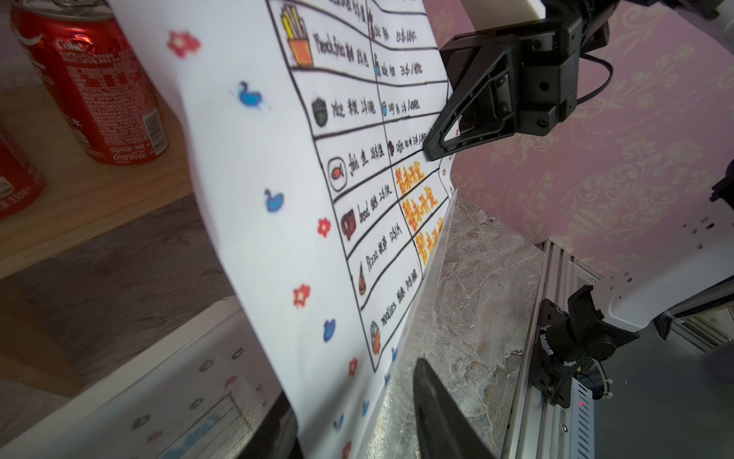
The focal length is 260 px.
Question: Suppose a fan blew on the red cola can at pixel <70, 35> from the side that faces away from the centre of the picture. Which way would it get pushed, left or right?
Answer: right

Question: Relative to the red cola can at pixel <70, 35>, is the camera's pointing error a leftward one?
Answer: no

